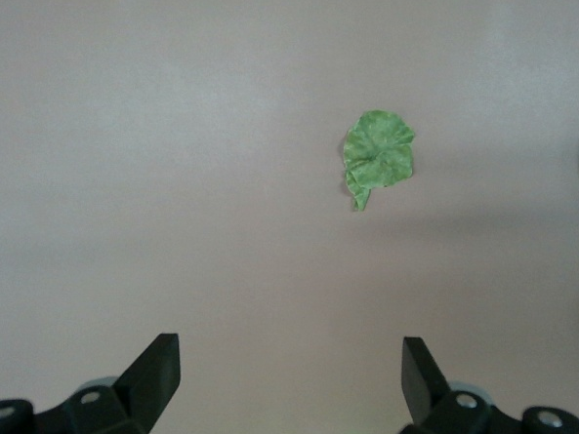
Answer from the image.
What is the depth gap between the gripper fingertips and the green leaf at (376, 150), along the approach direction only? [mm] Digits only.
397
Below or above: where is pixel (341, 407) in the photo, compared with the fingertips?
below
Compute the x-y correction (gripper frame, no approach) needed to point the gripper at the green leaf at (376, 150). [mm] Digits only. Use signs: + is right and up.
98, 118
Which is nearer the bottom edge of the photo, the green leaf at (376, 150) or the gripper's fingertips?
the gripper's fingertips
